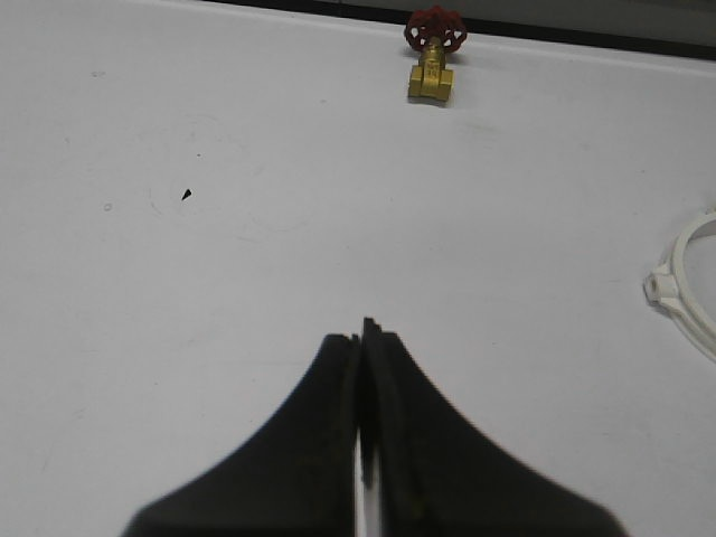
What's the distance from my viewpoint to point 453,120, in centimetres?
43.4 centimetres
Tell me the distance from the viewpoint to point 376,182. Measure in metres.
0.393 metres
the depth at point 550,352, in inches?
12.8 inches
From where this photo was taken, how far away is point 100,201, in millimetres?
369 millimetres
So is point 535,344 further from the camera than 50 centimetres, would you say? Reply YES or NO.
NO
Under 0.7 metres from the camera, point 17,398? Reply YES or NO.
YES
